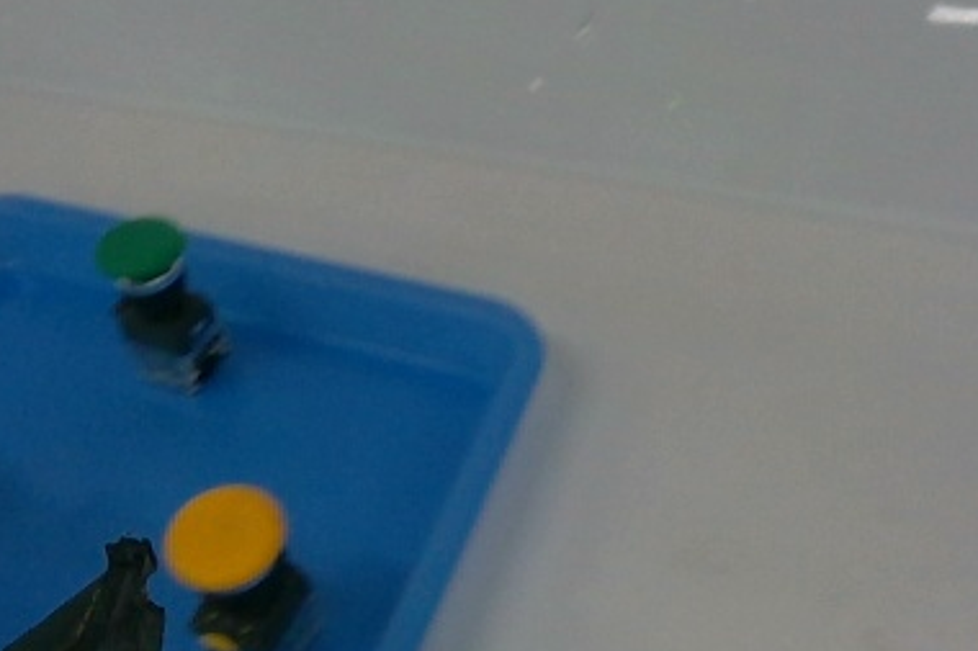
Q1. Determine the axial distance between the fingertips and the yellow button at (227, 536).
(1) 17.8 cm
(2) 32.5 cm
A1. (1)

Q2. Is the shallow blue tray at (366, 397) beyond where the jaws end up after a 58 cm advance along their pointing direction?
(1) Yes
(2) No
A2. (2)

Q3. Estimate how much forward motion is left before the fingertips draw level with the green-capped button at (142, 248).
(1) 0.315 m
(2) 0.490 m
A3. (1)

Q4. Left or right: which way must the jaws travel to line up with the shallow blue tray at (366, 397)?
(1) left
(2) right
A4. (1)

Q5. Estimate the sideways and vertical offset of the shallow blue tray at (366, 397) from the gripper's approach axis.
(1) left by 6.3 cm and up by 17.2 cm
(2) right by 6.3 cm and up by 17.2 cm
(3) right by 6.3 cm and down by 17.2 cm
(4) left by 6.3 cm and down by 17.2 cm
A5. (4)

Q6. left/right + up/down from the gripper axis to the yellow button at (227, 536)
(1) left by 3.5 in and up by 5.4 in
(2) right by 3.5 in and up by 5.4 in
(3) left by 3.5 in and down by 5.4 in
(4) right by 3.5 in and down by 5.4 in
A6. (3)

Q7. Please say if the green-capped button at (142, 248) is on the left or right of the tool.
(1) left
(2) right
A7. (1)

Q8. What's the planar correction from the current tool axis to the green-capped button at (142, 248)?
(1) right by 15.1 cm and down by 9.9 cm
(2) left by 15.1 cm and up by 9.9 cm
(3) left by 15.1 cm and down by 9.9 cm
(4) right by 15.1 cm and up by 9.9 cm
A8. (3)

